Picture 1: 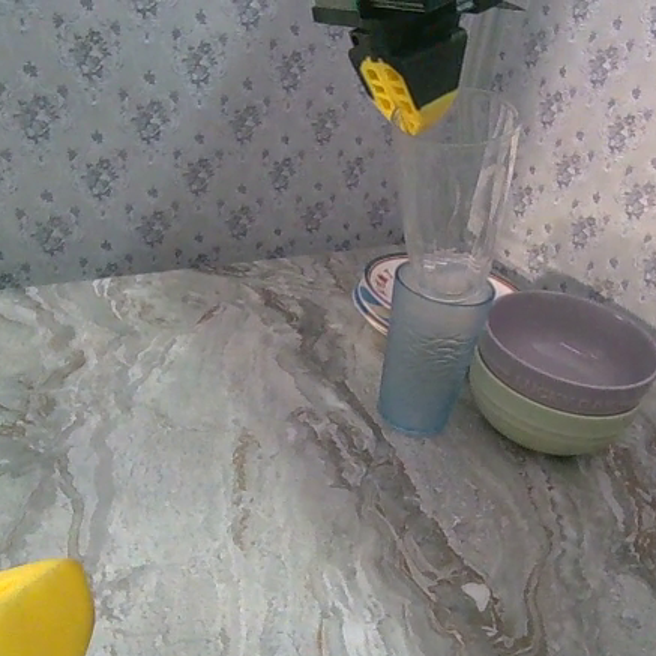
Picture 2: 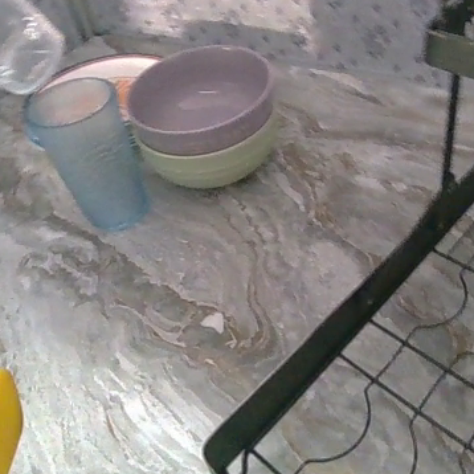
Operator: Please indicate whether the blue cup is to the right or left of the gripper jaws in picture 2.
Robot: left
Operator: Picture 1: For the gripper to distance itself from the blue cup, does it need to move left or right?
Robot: left
